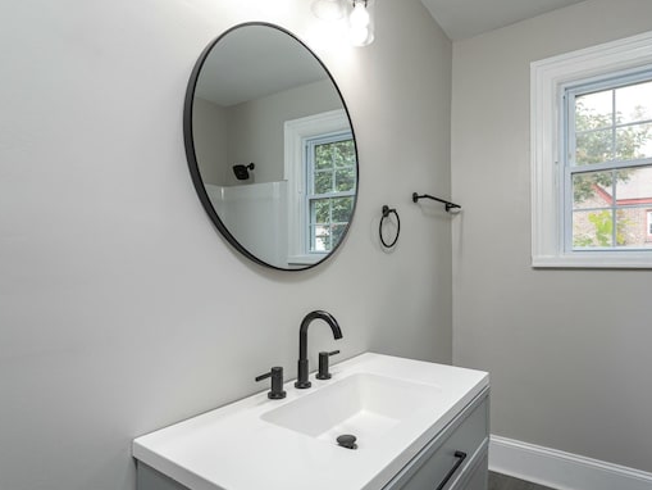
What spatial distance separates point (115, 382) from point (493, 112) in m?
2.31

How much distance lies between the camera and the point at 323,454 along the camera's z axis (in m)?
0.77

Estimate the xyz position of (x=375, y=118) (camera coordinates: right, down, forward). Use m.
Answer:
(0.22, -0.55, 1.67)

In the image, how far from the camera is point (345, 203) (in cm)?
146

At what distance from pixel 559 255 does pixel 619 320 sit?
0.43 metres

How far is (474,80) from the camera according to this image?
2346mm

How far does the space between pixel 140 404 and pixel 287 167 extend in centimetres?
77

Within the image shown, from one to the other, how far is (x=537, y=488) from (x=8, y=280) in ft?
8.05

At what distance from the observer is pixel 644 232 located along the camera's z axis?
186 cm

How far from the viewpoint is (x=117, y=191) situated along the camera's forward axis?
0.86 m

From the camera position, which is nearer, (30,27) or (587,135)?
(30,27)

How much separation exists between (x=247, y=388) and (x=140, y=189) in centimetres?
61

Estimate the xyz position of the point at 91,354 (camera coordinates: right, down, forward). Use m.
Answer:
(-0.46, 0.22, 0.81)

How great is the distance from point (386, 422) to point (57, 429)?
0.86 metres

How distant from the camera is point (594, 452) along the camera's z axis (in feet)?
6.23

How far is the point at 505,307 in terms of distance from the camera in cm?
221

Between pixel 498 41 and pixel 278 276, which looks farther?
pixel 498 41

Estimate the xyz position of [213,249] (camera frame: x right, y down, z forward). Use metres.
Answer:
(-0.29, 0.01, 1.04)

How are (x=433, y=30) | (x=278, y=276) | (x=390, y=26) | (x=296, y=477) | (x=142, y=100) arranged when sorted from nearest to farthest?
1. (x=296, y=477)
2. (x=142, y=100)
3. (x=278, y=276)
4. (x=390, y=26)
5. (x=433, y=30)

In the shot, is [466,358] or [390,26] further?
[466,358]

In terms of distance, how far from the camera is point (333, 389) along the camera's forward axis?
3.96 ft

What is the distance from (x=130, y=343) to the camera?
0.86 m

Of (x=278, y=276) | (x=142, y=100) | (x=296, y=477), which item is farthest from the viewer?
(x=278, y=276)
